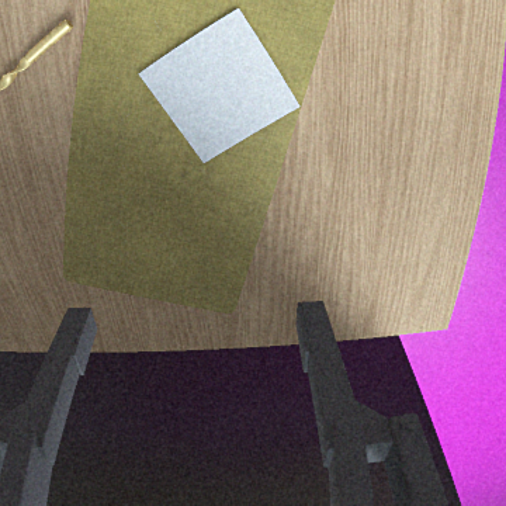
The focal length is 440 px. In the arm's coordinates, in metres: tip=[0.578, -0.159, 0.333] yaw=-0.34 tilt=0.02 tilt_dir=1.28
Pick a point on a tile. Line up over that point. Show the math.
Tile: at (219, 86)
Going straight down, the gripper lands at: (218, 101)
Gap right in the image ≈ 0.003 m
Gap up in the image ≈ 0.014 m
Image right, in the arm's axes = (cos(yaw), sin(yaw)) = (cos(-0.34), sin(-0.34)) = (0.943, -0.333)
Image up, in the arm's axes = (-sin(yaw), cos(yaw)) = (0.333, 0.943)
Move = gap right × image right + gap up × image up = 0.003 × (0.943, -0.333) + 0.014 × (0.333, 0.943) = (0.007, 0.012) m
Target = tip + move = (0.578, -0.159) + (0.007, 0.012) = (0.585, -0.147) m
Length of the move = √(0.007² + 0.012²) = 0.014 m
Already lined up (within 0.02 m)? 0.014 < 0.02, so yes
